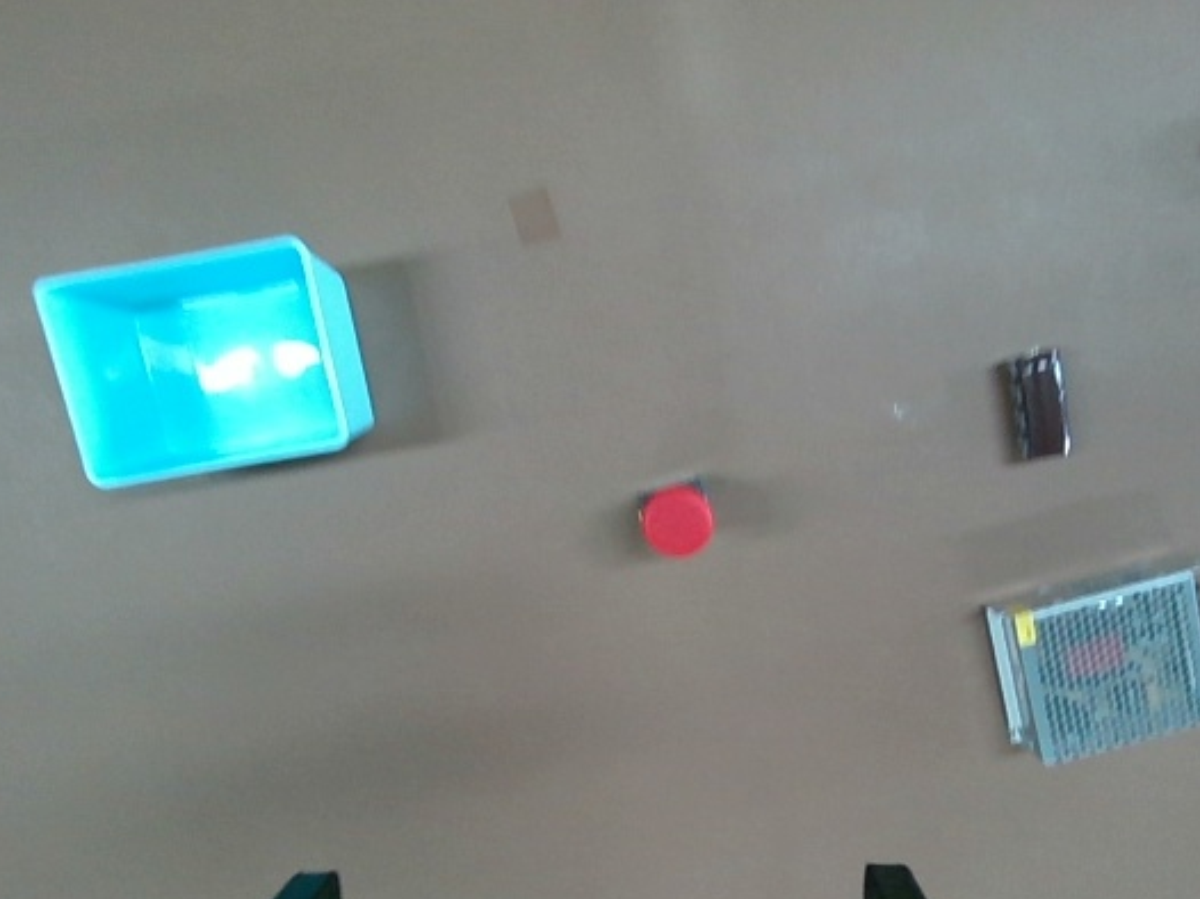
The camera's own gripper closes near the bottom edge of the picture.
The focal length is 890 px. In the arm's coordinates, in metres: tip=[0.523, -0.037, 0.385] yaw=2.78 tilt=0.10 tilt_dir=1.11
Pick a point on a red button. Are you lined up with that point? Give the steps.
Red button: pixel (678, 521)
Spot straight below the gripper: (653, 534)
Error right in the picture ≈ 0.015 m
Error up in the picture ≈ 0.019 m
Picture right, in the arm's axes = (cos(yaw), sin(yaw)) = (cos(2.78), sin(2.78)) = (-0.935, 0.354)
Picture up, in the arm's axes = (-sin(yaw), cos(yaw)) = (-0.354, -0.935)
Move = error right * picture right + error up * picture up = 0.015 * (-0.935, 0.354) + 0.019 * (-0.354, -0.935) = (-0.021, -0.012) m
Goal = tip + move = (0.523, -0.037) + (-0.021, -0.012) = (0.502, -0.049) m
Length of the move = sqrt((-0.021)^2 + (-0.012)^2) = 0.024 m
Lined up (within 0.02 m)? 0.024 >= 0.02, so no
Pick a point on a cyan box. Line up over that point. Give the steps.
Cyan box: pixel (352, 382)
Spot straight below the gripper: (653, 534)
Error right in the picture ≈ -0.170 m
Error up in the picture ≈ 0.096 m
Picture right, in the arm's axes = (cos(yaw), sin(yaw)) = (cos(2.78), sin(2.78)) = (-0.935, 0.354)
Picture up, in the arm's axes = (-sin(yaw), cos(yaw)) = (-0.354, -0.935)
Move = error right * picture right + error up * picture up = -0.170 * (-0.935, 0.354) + 0.096 * (-0.354, -0.935) = (0.125, -0.150) m
Goal = tip + move = (0.523, -0.037) + (0.125, -0.150) = (0.648, -0.187) m
Length of the move = sqrt(0.125^2 + (-0.150)^2) = 0.195 m
Lined up before moving (within 0.02 m)? 0.195 >= 0.02, so no
